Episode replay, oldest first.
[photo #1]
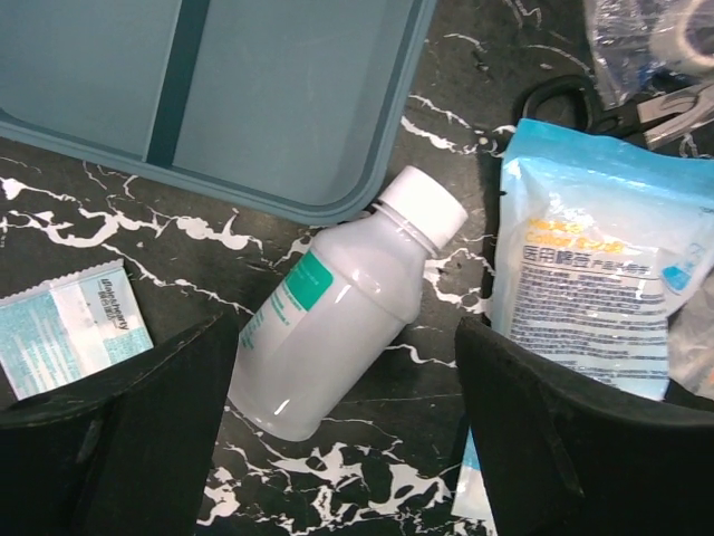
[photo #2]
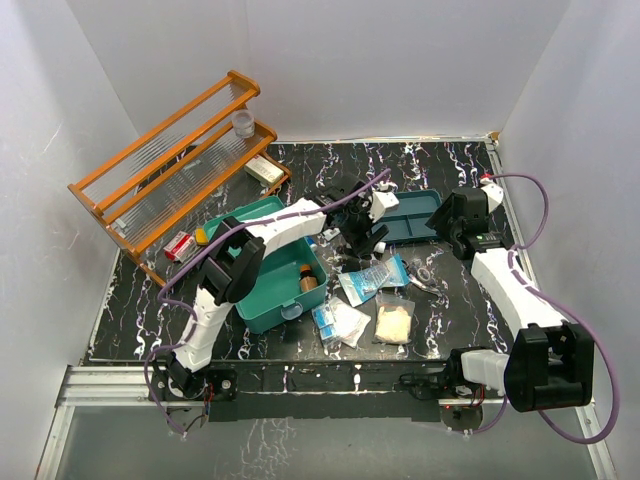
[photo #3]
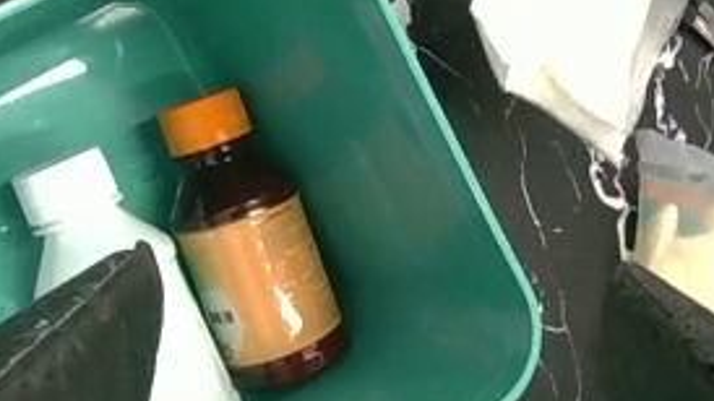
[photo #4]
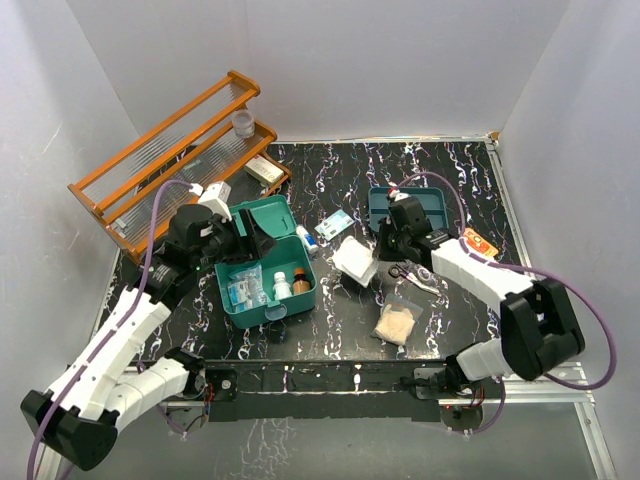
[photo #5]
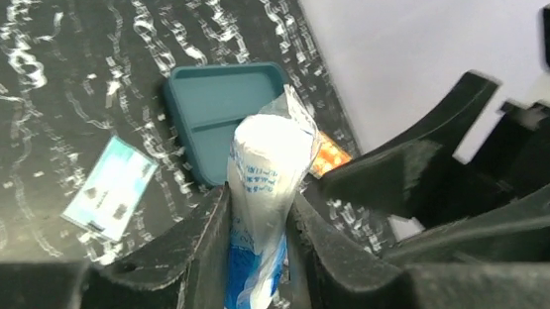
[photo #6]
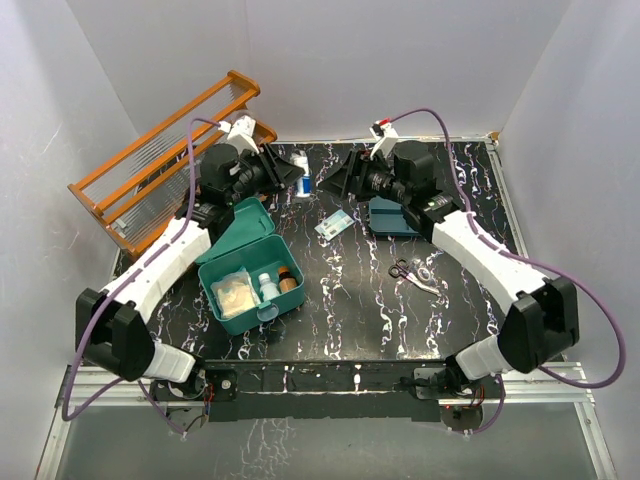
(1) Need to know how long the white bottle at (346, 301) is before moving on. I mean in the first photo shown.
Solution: 3.9 in.
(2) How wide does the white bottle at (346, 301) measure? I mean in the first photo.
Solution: 1.6 in.
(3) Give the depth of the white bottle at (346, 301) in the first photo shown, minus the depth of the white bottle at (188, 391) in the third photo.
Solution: -7.0 in.
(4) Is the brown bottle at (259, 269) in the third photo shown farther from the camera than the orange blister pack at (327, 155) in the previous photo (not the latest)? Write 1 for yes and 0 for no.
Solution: 0
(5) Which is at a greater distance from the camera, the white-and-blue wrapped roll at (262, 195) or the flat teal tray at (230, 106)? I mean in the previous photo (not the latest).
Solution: The flat teal tray.
